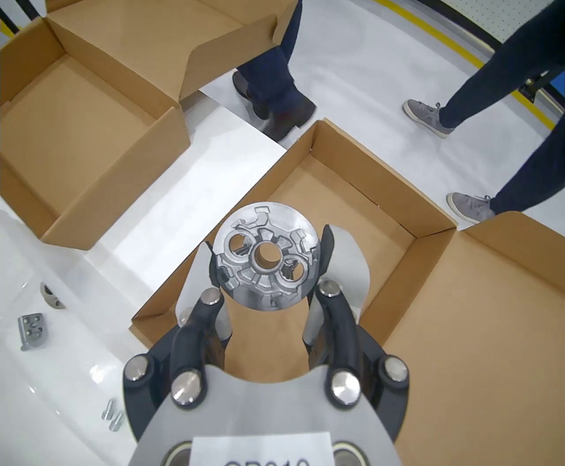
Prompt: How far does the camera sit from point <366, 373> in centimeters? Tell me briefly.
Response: 6.7 cm, roughly.

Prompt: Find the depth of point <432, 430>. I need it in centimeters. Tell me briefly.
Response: It's 19.4 cm away.

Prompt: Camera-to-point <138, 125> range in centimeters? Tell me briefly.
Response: I'd estimate 31.7 cm.

